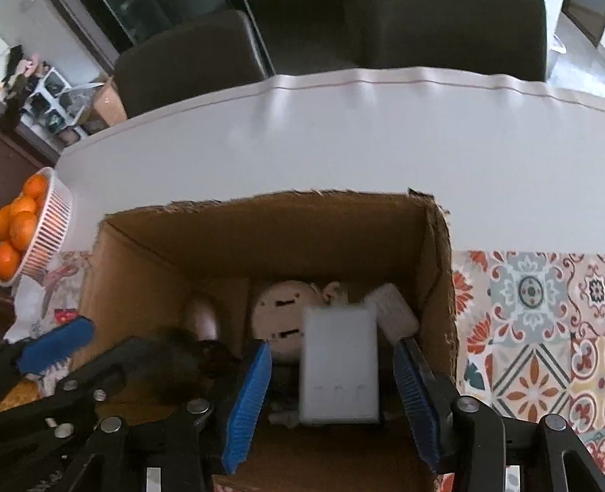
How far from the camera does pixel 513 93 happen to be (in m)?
0.33

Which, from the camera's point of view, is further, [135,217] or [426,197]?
[135,217]

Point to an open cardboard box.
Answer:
(276, 223)

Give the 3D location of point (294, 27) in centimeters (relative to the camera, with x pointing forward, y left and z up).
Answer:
(179.9, 9.6, 155.9)

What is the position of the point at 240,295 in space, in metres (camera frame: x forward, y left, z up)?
(0.297, 0.062, -0.048)

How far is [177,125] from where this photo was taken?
0.47 m

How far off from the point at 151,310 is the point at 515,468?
36.3 cm

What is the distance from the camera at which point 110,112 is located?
4.505ft

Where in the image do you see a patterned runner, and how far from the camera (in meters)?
(577,348), 0.197 meters

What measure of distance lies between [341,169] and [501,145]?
200mm

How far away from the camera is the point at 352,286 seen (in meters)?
0.27

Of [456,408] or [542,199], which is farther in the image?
[542,199]

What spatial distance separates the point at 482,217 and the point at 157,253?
316 millimetres

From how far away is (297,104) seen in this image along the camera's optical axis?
1.339 feet

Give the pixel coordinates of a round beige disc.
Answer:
[279, 308]

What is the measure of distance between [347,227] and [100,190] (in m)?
0.50

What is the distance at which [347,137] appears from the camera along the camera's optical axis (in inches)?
14.20

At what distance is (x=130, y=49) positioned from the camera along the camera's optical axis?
48.2 centimetres

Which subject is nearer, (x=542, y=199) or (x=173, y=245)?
(x=173, y=245)

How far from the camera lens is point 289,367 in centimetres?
23.2

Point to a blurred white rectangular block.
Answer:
(339,368)
